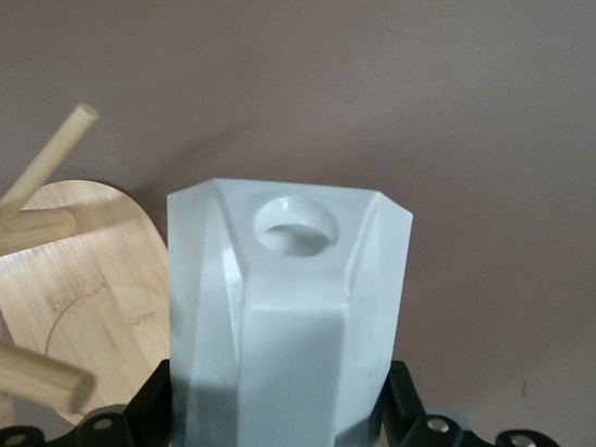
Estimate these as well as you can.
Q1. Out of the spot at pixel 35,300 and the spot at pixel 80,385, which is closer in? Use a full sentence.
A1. Between the spot at pixel 80,385 and the spot at pixel 35,300, the nearer to the camera turns out to be the spot at pixel 80,385.

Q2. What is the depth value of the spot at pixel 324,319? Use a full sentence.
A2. Relative to the camera, the spot at pixel 324,319 sits at a depth of 11.2 centimeters.

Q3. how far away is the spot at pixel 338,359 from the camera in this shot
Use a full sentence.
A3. The spot at pixel 338,359 appears at a camera distance of 11.6 centimeters.

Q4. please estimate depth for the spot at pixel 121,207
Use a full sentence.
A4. The camera depth at the spot at pixel 121,207 is 35.4 centimeters.

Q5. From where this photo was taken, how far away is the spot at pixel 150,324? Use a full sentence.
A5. The camera depth at the spot at pixel 150,324 is 36.5 centimeters.

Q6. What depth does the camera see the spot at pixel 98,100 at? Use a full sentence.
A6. The spot at pixel 98,100 appears at a camera distance of 35.4 centimeters.

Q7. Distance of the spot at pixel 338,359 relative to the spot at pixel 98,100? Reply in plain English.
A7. Straight-line distance, the spot at pixel 98,100 to the spot at pixel 338,359: 32.7 centimeters.

